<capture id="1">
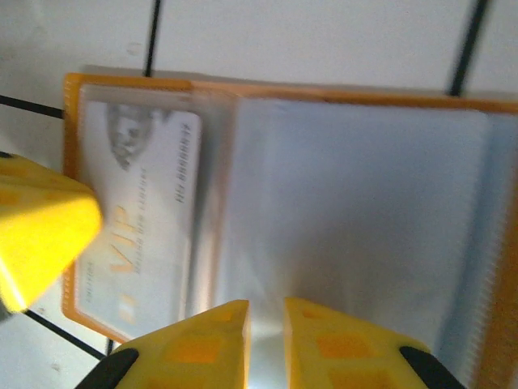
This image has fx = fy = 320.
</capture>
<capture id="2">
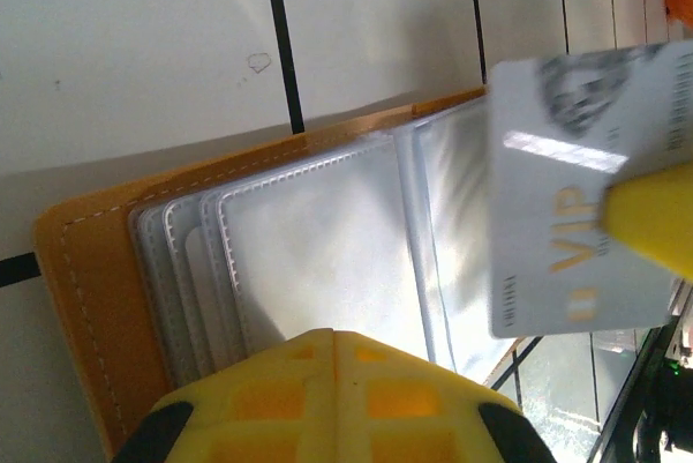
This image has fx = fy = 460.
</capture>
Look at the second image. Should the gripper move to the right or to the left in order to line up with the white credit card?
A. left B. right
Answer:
B
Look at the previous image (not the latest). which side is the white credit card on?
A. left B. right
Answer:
A
